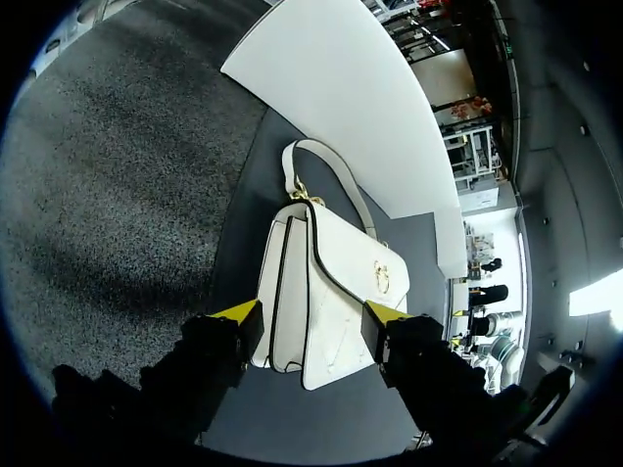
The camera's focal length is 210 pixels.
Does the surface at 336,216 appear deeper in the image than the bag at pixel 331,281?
Yep
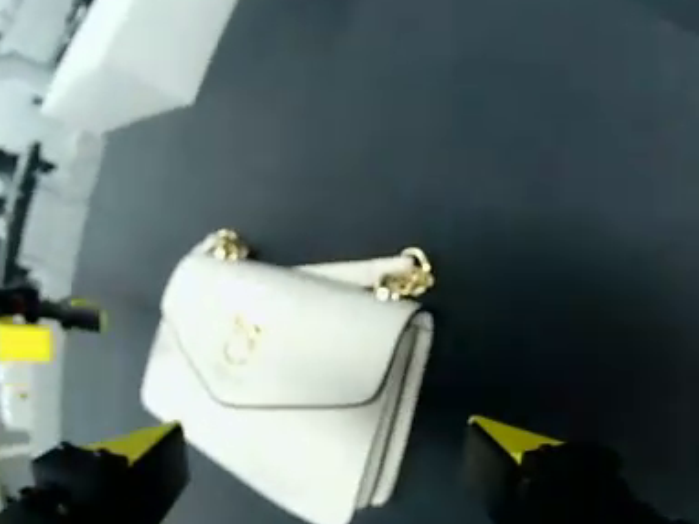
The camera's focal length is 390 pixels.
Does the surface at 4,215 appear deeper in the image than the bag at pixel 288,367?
Yep
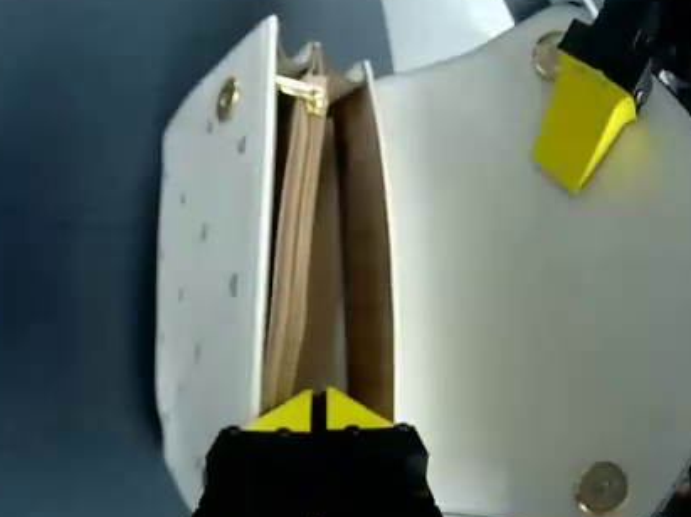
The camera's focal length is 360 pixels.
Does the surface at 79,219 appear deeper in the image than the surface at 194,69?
Nope
